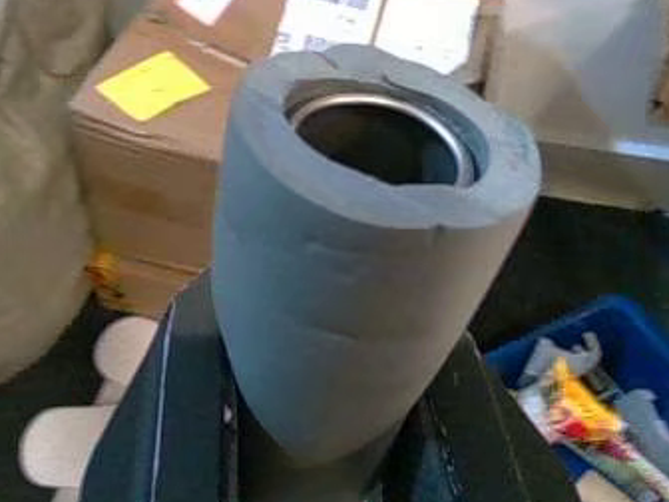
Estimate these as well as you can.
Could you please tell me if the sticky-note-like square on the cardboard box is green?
No, the square on the cardboard box is yellow.
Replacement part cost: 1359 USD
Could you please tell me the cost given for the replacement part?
The replacement part costs 1359 USD.
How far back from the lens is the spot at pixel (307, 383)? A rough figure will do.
3 inches
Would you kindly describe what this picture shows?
A grey, foam-like cylinder with a metal-rimmed opening stands in front of the camera, with cardboard boxes behind it and a blue bin of assorted items to the right.
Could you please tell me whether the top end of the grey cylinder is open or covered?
The top end of the grey cylinder is open.
